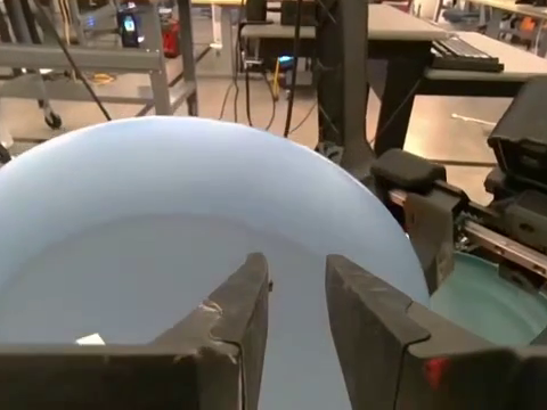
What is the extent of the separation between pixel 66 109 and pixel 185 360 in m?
3.52

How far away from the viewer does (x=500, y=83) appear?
824 millimetres

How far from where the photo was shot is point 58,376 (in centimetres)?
3.4

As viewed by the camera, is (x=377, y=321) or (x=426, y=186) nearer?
(x=377, y=321)

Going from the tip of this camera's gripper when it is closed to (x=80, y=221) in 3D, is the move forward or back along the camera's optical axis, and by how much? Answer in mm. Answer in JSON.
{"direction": "forward", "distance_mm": 25}

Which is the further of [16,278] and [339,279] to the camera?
[16,278]

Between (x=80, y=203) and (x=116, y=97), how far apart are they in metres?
2.30

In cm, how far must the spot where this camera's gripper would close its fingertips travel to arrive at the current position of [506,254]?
14.3

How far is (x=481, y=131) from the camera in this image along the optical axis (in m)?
2.92

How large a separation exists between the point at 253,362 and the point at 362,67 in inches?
14.15

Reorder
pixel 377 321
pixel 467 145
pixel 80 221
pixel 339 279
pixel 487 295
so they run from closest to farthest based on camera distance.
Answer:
pixel 377 321
pixel 339 279
pixel 80 221
pixel 487 295
pixel 467 145

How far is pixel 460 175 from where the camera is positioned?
7.584 feet

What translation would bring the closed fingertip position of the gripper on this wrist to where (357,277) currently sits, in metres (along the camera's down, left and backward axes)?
(-0.003, -0.012, 0.021)

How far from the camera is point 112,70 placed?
6.399ft

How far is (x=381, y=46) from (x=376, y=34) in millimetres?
40

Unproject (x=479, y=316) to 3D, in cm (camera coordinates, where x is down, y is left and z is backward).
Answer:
(11.1, -20.6, -37.0)

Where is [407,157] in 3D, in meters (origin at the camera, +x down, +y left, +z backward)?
(-0.030, -0.084, -0.233)

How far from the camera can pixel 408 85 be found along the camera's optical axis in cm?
88.7

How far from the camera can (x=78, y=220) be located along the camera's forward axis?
134 mm

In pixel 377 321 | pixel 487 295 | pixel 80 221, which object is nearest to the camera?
pixel 377 321

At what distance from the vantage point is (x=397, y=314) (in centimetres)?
6.9

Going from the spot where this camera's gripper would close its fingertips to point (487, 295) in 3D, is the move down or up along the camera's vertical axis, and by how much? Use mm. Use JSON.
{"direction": "down", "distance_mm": 76}

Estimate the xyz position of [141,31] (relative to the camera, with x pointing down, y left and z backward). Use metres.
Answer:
(-0.873, 0.663, -1.841)

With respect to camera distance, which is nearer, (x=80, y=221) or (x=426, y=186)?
(x=80, y=221)

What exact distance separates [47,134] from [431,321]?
3.12 m

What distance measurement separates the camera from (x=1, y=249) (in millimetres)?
134

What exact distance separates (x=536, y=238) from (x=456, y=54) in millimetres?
801
